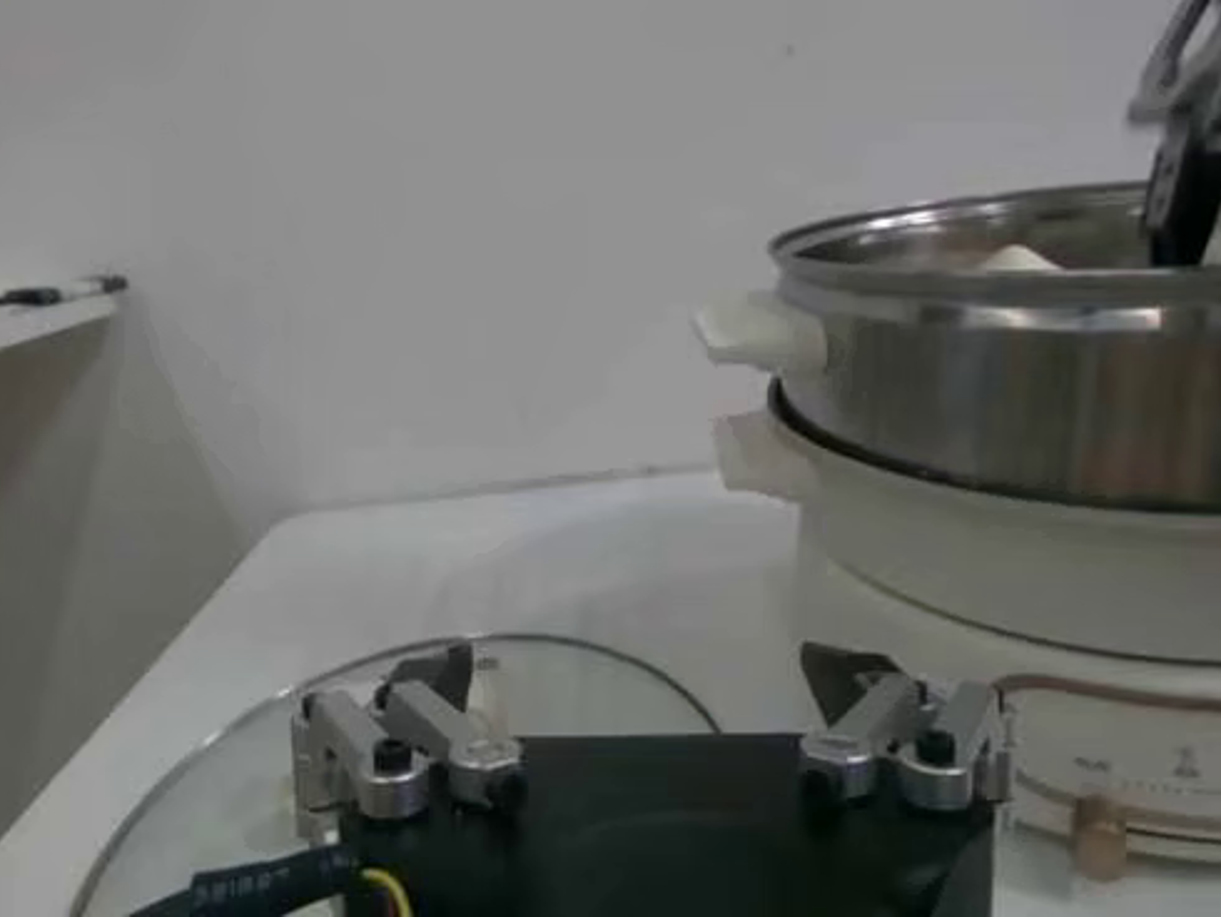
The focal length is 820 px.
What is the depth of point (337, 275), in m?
0.659
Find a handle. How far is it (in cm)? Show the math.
Pixel: (756, 332)
Edge pixels: (696, 332), (823, 332)
Apparent span = 823 - 696 = 127 px
Real span ≈ 5.3 cm
Depth = focal length × real span / apparent span = 820 × 5.3 / 127 = 34.2 cm
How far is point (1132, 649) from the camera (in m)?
0.269
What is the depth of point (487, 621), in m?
0.519
